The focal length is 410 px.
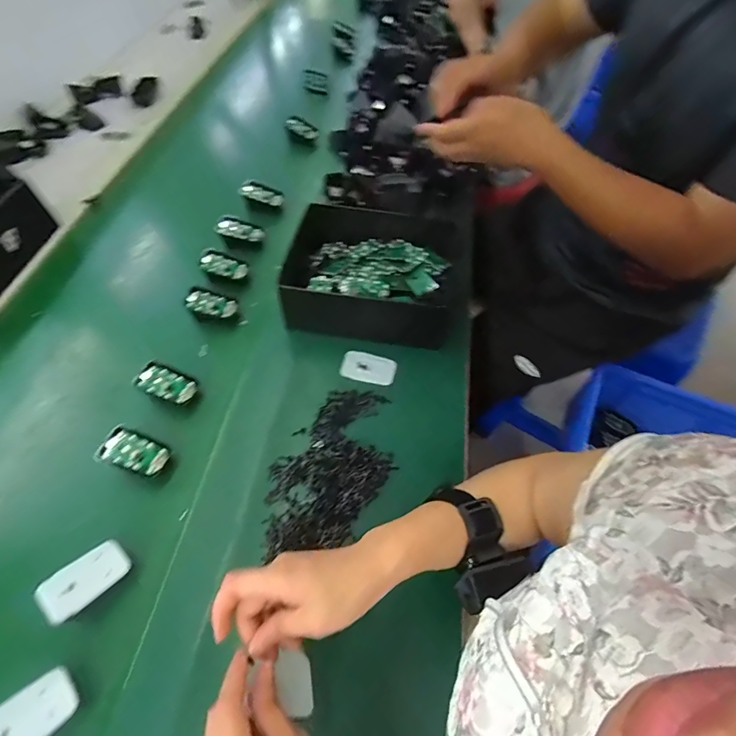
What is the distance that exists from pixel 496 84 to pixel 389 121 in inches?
7.62

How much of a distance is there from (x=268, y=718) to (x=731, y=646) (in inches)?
10.71

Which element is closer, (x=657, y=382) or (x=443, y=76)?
(x=443, y=76)

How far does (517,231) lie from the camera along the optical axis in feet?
2.388

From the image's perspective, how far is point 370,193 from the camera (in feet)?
2.348

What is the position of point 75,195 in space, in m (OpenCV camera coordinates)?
(-0.516, -0.304, 0.721)

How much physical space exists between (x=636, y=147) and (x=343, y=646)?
79.0 centimetres

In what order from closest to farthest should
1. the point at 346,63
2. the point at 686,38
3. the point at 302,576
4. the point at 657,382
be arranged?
1. the point at 302,576
2. the point at 686,38
3. the point at 657,382
4. the point at 346,63

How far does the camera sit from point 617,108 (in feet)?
2.065

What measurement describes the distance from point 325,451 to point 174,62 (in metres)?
1.252

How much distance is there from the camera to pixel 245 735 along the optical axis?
0.843 ft

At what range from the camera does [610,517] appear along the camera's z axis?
221 mm

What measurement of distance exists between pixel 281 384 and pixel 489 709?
0.409 metres

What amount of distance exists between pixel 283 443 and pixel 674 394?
0.682 m

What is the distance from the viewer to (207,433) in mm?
523

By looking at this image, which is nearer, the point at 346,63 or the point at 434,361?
the point at 434,361

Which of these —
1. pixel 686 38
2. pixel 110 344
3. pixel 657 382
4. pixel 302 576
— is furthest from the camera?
pixel 657 382

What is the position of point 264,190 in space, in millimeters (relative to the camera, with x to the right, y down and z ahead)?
(-185, -316, 727)

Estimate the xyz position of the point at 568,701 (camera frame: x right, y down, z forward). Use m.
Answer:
(0.099, 0.165, 0.202)

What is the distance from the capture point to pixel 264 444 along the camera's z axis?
19.72 inches

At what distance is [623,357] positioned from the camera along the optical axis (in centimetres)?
71.6

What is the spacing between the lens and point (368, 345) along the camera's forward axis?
573 millimetres

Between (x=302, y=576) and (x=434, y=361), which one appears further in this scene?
(x=434, y=361)
